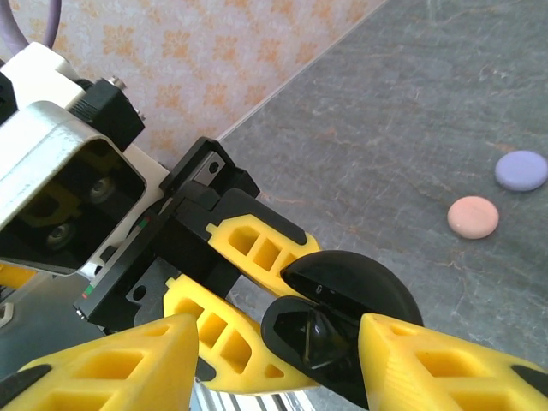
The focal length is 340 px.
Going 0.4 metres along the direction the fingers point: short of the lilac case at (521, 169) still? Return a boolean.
False
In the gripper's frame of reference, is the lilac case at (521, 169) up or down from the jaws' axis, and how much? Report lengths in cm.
Down: 5.5 centimetres.
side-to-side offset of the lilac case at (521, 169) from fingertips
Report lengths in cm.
Right: 27.0 centimetres.
